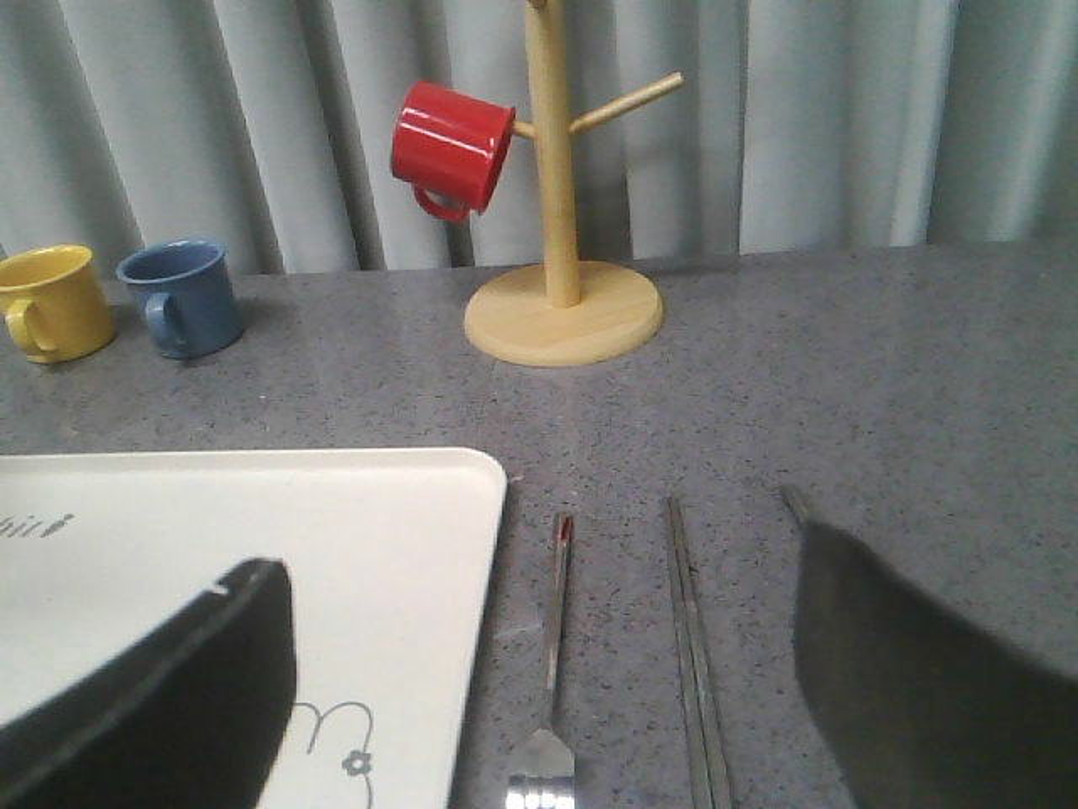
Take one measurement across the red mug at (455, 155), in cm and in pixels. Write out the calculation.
Real size ≈ 7.2 cm
Edge pixels: (392, 135), (499, 170)
Apparent size = √((499 − 392)² + (170 − 135)²) = 113 px
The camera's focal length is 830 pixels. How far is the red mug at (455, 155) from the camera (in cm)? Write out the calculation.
Depth = focal length × real size / apparent size = 830 × 7.2 / 113 = 52.9 cm
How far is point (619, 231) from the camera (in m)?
0.710
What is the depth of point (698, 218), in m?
0.690
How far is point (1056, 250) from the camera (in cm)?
63.7
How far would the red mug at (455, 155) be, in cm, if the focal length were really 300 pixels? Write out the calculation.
Depth = focal length × real size / apparent size = 300 × 7.2 / 113 = 19.1 cm
